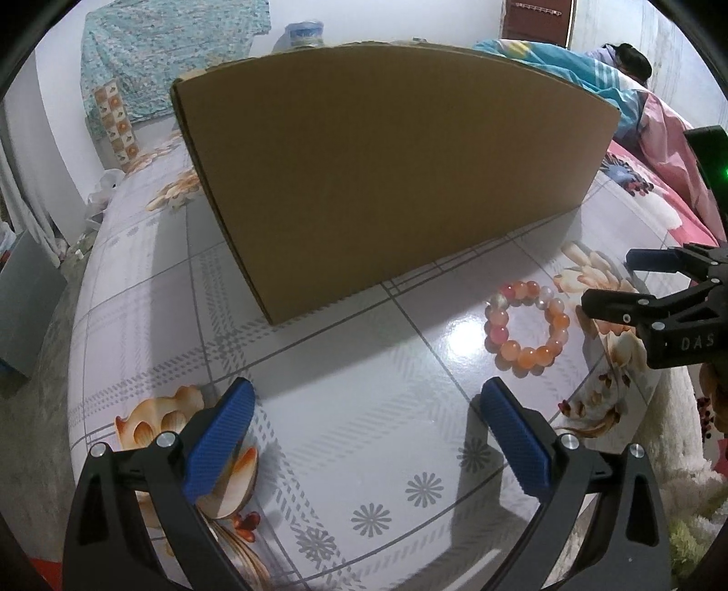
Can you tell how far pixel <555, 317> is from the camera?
Approximately 12.8 cm.
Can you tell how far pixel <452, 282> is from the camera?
Approximately 14.7 cm.
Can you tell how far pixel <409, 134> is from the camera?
Approximately 8.0 cm.
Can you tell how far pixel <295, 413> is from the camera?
Approximately 10.8 cm.
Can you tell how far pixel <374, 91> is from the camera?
Approximately 6.2 cm.
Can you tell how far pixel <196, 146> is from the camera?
Approximately 5.5 cm.
